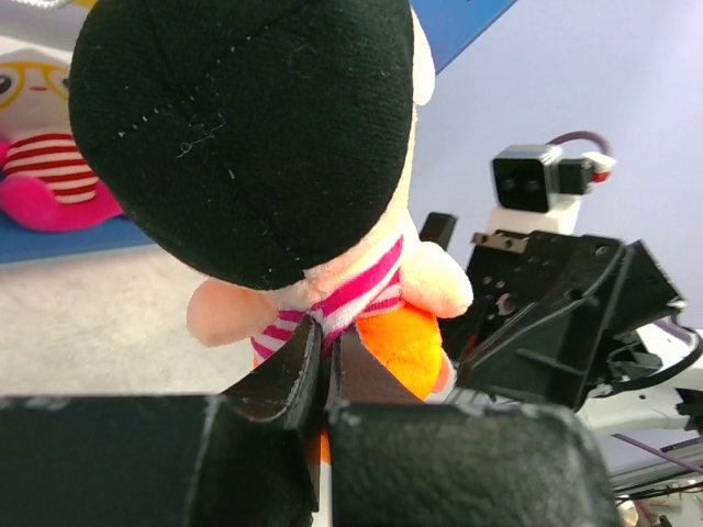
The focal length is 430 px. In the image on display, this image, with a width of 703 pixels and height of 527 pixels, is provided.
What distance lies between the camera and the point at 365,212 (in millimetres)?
105

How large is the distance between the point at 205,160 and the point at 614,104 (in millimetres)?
813

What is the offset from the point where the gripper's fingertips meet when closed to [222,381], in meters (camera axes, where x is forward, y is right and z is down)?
(0.319, -0.133, 0.106)

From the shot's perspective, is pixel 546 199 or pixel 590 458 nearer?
pixel 590 458

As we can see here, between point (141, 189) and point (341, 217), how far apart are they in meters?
0.046

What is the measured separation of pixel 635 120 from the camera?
69.9 centimetres

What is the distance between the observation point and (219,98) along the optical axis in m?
0.090

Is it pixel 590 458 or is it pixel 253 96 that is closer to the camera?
pixel 590 458

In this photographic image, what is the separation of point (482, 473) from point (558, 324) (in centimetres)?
22.5

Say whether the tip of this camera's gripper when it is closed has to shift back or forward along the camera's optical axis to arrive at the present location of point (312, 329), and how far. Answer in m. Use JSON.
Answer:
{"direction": "back", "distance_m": 0.030}

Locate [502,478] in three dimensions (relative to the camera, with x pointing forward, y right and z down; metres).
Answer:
(0.030, 0.011, 0.015)

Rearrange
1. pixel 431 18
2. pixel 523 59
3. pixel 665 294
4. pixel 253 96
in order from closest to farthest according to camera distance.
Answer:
pixel 253 96 < pixel 665 294 < pixel 431 18 < pixel 523 59

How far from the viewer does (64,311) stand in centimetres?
39.0

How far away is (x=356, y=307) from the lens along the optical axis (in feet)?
0.427

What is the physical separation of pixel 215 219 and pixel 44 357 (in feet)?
1.155

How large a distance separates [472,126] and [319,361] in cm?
82.1

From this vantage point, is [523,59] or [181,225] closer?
[181,225]

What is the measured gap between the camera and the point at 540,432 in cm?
3.2

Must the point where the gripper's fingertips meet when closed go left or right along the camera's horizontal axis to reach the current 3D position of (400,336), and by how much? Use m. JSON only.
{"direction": "right", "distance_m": 0.022}

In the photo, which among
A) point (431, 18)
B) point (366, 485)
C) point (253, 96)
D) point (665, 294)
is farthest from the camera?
point (431, 18)

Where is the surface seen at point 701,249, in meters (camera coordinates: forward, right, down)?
(0.687, 0.568, -0.030)

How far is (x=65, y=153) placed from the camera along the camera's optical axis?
38.3cm

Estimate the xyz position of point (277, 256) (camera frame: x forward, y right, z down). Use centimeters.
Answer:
(10.7, -1.8, -0.3)

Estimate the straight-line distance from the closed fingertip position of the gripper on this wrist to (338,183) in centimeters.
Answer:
6.1

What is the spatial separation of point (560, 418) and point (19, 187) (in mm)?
427

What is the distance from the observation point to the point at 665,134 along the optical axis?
0.684 m

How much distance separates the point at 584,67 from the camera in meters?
0.720
